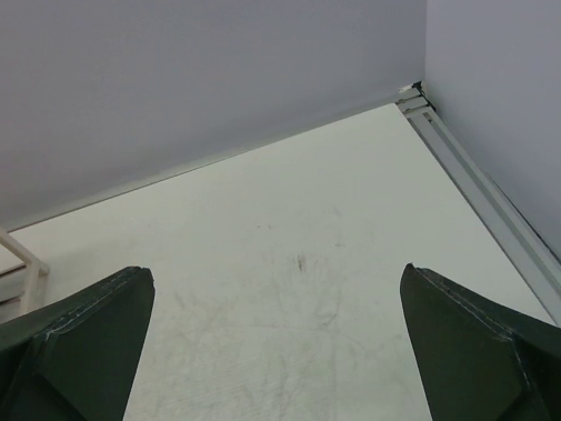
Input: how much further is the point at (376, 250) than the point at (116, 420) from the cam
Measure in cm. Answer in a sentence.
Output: The distance from the camera to the point at (376, 250) exceeds that to the point at (116, 420) by 43.6 cm.
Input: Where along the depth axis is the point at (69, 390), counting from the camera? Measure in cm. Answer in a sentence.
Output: From the viewpoint of this photo, the point at (69, 390) is 9.5 cm away.
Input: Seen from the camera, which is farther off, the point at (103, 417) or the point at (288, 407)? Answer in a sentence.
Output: As for the point at (103, 417) and the point at (288, 407), the farther away is the point at (288, 407).
